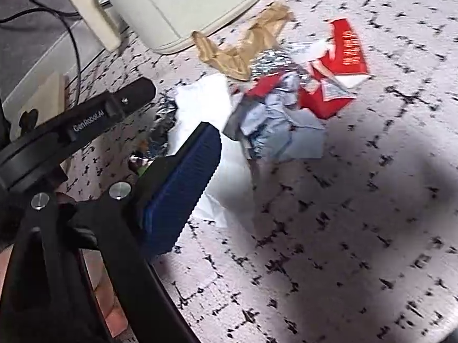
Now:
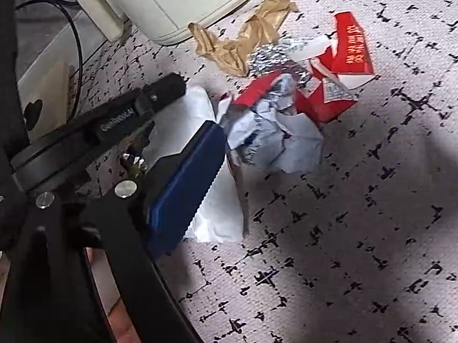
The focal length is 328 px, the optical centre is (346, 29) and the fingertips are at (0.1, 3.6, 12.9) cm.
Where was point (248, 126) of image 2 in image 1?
[259, 115]
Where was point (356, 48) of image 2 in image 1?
[352, 51]
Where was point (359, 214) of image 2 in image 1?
[362, 198]
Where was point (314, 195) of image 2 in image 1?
[319, 185]
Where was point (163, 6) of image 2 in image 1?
[166, 15]
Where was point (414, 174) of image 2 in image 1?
[410, 160]
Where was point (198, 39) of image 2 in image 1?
[201, 47]
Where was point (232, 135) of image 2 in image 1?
[246, 122]
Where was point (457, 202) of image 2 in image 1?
[451, 182]
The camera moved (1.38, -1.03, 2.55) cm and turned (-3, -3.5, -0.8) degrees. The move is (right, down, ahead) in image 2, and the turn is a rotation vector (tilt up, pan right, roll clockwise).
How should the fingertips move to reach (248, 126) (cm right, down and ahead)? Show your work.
In image 1: (259, 115)
Lens distortion: small
With the camera's turn undone = (259, 115) rotated by (3, 3.5, 0.8) degrees = (280, 95)
Shift in x = 280 - 248 = 32 px
Pixels from centre = 280 - 346 = -66 px
Depth = (focal length * move right - pixels from centre * move ahead) / shift = (328 * 1.38 - (-66) * 2.55) / 32 = (452.64 - (-168.3)) / 32 = 620.94 / 32 = 19.4 cm
Right of the camera: about -6.2 cm
Down from the camera: about 6.2 cm
From the fingertips = (right, down, depth) - fingertips = (-6.2, 6.2, 19.4) - (0.1, 3.6, 12.9) = (-6.3, 2.6, 6.5) cm
If I closed now, would that point be between the fingertips? no
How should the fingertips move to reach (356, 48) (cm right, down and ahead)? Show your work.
In image 1: (352, 51)
Lens distortion: small
With the camera's turn undone = (352, 51) rotated by (3, 3.5, 0.8) degrees = (372, 34)
Shift in x = 372 - 356 = 16 px
Pixels from centre = 372 - 346 = 26 px
Depth = (focal length * move right - pixels from centre * move ahead) / shift = (328 * 1.38 - 26 * 2.55) / 16 = (452.64 - 66.3) / 16 = 386.34 / 16 = 24.1 cm
Right of the camera = (x - centre x) * depth / focal length = (356 - 346) * 24.1 / 328 = 0.7 cm
Down from the camera = (y - centre y) * depth / focal length = (48 - 29) * 24.1 / 328 = 1.4 cm
From the fingertips = (right, down, depth) - fingertips = (0.7, 1.4, 24.1) - (0.1, 3.6, 12.9) = (0.6, -2.2, 11.2) cm
If I closed now, would that point be between the fingertips? no
